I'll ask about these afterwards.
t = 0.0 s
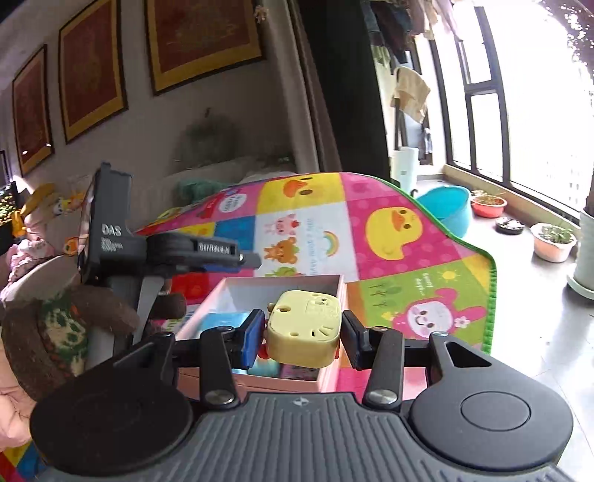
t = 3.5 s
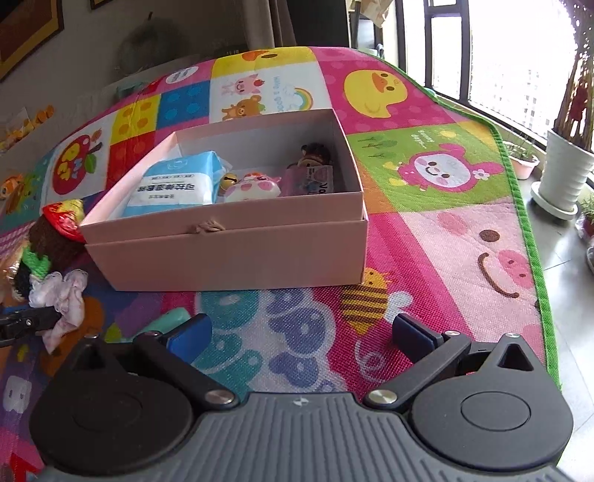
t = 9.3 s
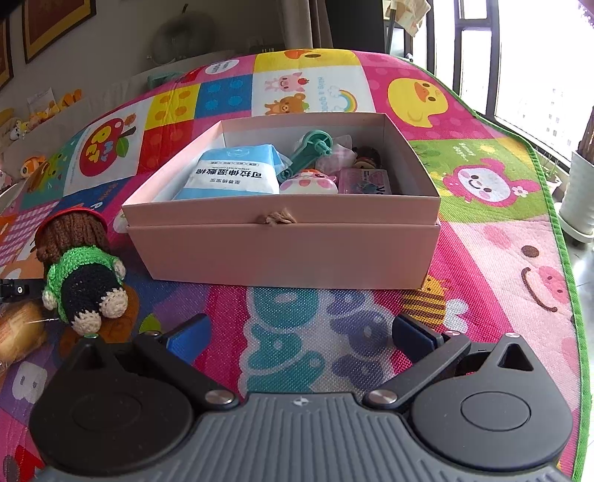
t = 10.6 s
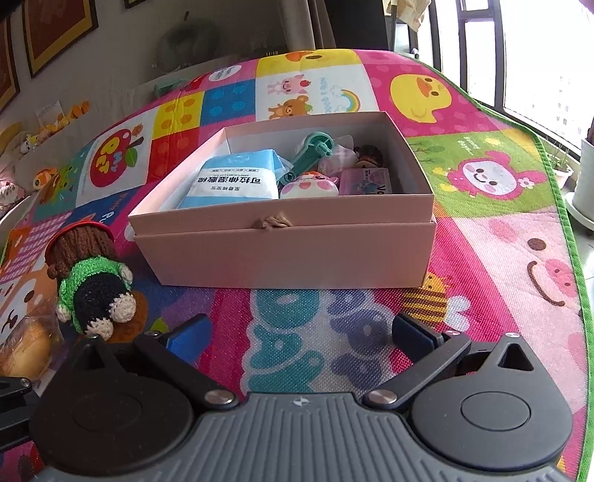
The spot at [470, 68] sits 2035 mm from the camera.
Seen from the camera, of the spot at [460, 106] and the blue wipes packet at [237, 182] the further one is the spot at [460, 106].
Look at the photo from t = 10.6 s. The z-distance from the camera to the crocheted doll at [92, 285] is 164 mm.
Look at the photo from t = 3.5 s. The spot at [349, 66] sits 417 mm from the camera.
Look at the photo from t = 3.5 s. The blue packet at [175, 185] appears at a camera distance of 182 mm.
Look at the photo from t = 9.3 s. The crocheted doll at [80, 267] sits 154 mm from the camera.
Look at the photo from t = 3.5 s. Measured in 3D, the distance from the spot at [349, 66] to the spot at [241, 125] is 278 mm.
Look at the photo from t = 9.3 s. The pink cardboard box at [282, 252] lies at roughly 159 mm from the camera.
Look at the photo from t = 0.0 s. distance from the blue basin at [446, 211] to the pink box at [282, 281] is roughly 964 mm
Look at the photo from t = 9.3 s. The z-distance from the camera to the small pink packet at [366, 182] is 232 mm.
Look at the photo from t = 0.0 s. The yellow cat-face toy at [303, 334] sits 115 mm from the camera.
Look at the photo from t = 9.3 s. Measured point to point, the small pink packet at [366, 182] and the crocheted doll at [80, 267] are 242 mm apart.
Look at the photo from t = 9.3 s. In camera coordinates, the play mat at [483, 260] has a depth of 185 mm.
